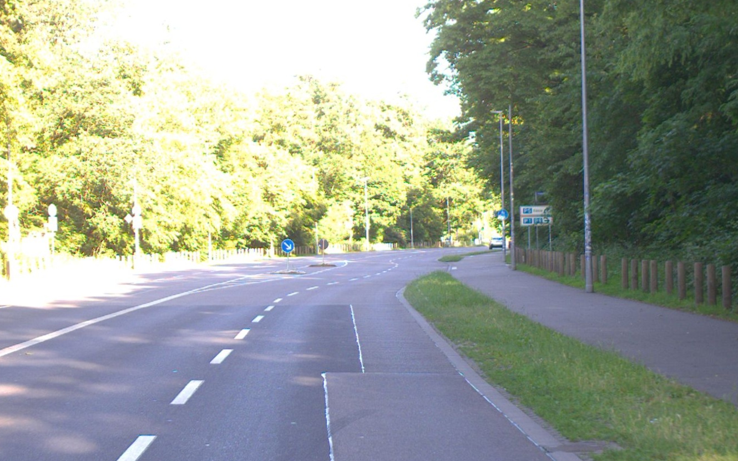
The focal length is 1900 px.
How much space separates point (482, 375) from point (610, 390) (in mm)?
3697

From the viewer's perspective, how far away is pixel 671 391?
62.2ft

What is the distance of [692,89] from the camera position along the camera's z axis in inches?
1768

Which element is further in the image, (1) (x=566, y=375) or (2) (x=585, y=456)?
(1) (x=566, y=375)

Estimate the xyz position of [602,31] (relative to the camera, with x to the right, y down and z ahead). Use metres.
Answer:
(6.90, -5.84, 56.62)

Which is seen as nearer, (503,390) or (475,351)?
(503,390)

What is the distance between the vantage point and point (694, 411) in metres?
16.6

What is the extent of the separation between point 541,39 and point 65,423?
53636mm

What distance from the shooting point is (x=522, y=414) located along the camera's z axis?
17.2 metres

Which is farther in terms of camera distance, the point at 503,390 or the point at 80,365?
the point at 80,365

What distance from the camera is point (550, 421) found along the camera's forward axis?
1669 centimetres

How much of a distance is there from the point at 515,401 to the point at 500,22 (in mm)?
51100

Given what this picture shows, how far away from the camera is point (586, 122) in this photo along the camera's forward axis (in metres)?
56.5

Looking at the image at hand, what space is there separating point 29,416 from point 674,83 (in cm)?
3304

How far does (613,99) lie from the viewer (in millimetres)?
56323

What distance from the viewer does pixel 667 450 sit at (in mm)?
13830

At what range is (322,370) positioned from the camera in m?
22.7

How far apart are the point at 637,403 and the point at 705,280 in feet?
84.4

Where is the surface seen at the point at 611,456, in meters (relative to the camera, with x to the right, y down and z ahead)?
(1.78, 1.65, 13.95)

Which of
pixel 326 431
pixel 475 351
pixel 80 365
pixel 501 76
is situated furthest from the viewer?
pixel 501 76

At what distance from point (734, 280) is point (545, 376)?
18497 millimetres

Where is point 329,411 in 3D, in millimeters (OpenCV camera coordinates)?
(-358, 1638, 17271)

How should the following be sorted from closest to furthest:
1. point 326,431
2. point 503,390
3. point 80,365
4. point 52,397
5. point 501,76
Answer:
1. point 326,431
2. point 52,397
3. point 503,390
4. point 80,365
5. point 501,76
